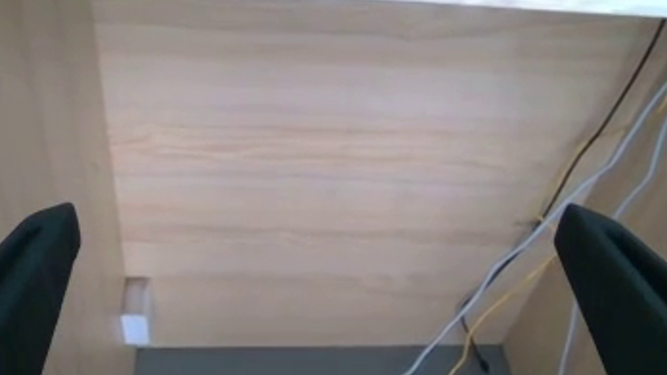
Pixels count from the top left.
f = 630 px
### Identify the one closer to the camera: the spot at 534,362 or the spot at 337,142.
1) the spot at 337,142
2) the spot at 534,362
1

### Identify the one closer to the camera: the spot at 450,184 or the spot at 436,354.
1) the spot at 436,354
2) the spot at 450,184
2

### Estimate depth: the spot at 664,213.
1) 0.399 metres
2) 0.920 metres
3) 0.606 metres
2

